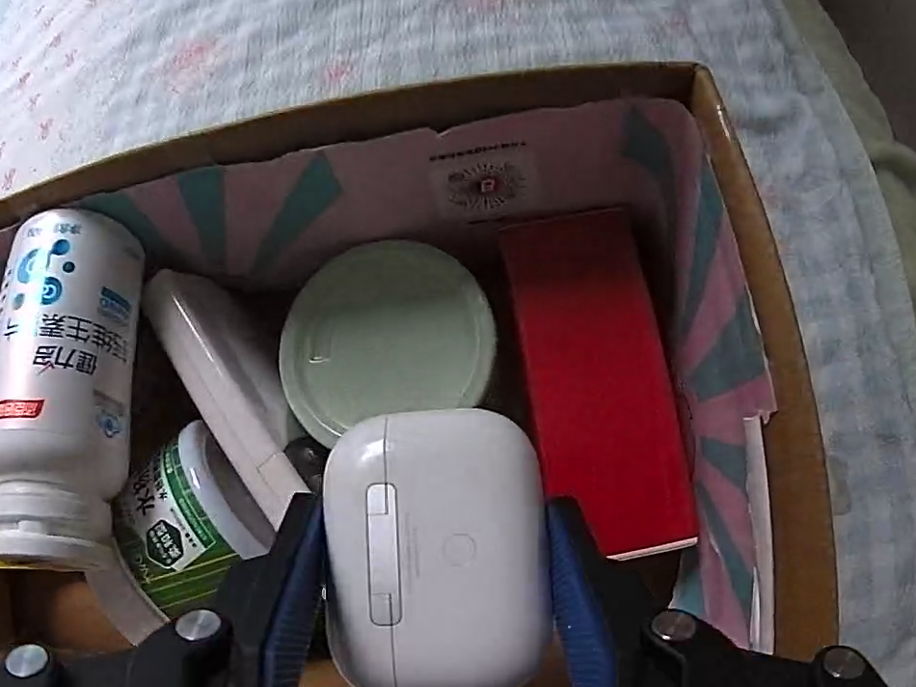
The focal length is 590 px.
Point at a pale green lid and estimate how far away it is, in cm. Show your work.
Pixel: (389, 328)
Edges: (279, 365), (488, 305)
Apparent size = sqrt((488 - 279)^2 + (365 - 305)^2) = 217 px
Actual size: about 6.8 cm
Distance = focal length * actual size / apparent size = 590 * 6.8 / 217 = 18.5 cm
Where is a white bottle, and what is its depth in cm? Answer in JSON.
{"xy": [51, 437], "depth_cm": 13.1}
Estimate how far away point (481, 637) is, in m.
0.10
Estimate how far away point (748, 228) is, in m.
0.11
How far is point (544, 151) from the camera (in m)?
0.15
